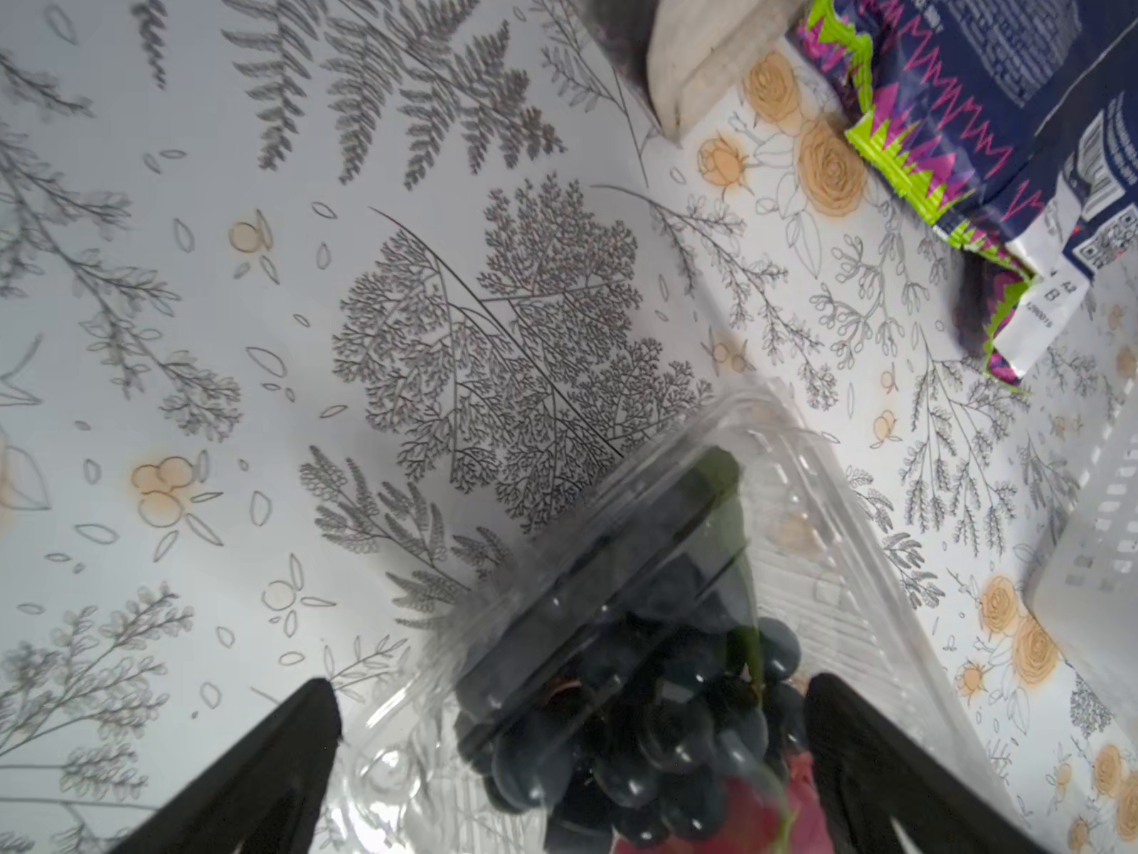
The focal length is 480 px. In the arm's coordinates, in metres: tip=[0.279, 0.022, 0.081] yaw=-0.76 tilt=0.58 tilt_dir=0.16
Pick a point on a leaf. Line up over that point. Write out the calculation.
Leaf: pixel (25, 493)
Where the gripper would land: (490, 585)
Gap right in the picture: about -0.116 m
Gap up in the picture: about 0.035 m
Picture right, in the arm's axes = (cos(yaw), sin(yaw)) = (cos(-0.76), sin(-0.76)) = (0.725, -0.689)
Picture up, in the arm's axes = (-sin(yaw), cos(yaw)) = (0.689, 0.725)
Move = gap right * picture right + gap up * picture up = -0.116 * (0.725, -0.689) + 0.035 * (0.689, 0.725) = (-0.060, 0.105) m
Goal = tip + move = (0.279, 0.022) + (-0.060, 0.105) = (0.219, 0.127) m
Length of the move = sqrt((-0.060)^2 + 0.105^2) = 0.121 m
Already lined up (within 0.02 m)? 0.121 >= 0.02, so no
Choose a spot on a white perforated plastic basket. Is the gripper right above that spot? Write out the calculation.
White perforated plastic basket: pixel (1124, 553)
Where the gripper would land: (490, 585)
Gap right in the picture: about 0.280 m
Gap up in the picture: about -0.007 m (as if seen from straight overhead; perspective puts the point's pixel above the landing spot)
Picture right, in the arm's axes = (cos(yaw), sin(yaw)) = (cos(-0.76), sin(-0.76)) = (0.725, -0.689)
Picture up, in the arm's axes = (-sin(yaw), cos(yaw)) = (0.689, 0.725)
Move = gap right * picture right + gap up * picture up = 0.280 * (0.725, -0.689) + (-0.007) * (0.689, 0.725) = (0.198, -0.198) m
Goal = tip + move = (0.279, 0.022) + (0.198, -0.198) = (0.477, -0.176) m
Length of the move = sqrt(0.198^2 + (-0.198)^2) = 0.280 m
Lined up (within 0.02 m)? 0.280 >= 0.02, so no
